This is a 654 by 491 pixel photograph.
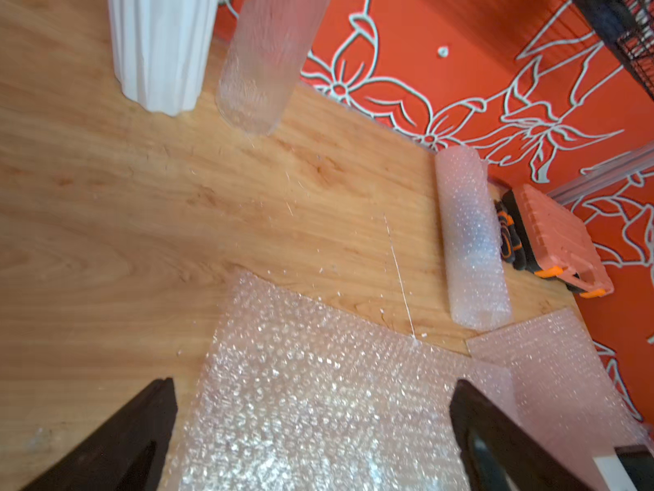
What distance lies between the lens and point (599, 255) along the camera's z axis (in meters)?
0.696

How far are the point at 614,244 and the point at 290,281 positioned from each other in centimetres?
81.2

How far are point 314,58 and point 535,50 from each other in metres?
0.357

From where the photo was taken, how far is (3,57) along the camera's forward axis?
0.224 metres

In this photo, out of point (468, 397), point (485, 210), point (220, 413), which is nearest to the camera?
point (468, 397)

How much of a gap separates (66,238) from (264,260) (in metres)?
0.161

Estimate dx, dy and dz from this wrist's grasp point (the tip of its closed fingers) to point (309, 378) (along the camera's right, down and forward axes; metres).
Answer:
(-0.012, 0.070, 0.168)

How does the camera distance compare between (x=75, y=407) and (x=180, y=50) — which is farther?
(x=180, y=50)

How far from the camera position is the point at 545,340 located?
1.681 ft

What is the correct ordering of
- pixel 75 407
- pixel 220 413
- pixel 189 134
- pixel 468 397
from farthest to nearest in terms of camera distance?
pixel 189 134
pixel 220 413
pixel 75 407
pixel 468 397

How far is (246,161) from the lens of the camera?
1.052 feet

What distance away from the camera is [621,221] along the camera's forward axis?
0.676 m

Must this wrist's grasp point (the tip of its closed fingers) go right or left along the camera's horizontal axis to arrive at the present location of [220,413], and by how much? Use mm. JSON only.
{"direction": "left", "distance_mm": 80}

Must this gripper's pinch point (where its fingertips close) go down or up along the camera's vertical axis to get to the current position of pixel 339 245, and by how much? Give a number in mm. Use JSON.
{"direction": "up", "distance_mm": 48}

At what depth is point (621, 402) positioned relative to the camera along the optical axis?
1.801 feet

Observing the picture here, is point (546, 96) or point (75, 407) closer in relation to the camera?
point (75, 407)

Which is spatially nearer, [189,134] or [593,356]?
[189,134]

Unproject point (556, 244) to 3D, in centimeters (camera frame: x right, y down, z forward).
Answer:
(46.3, -0.2, 57.8)

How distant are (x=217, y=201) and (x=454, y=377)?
0.354 meters

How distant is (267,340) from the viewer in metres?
0.256

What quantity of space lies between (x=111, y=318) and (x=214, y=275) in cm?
8.1

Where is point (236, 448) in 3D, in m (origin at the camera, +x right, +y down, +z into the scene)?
(-0.071, 0.147, 0.213)

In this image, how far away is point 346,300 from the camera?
0.321m

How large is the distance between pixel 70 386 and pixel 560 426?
23.85 inches

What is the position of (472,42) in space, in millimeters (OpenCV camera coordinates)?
(228, -300, 435)

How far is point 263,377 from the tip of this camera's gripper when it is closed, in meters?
0.167

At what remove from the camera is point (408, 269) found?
399mm
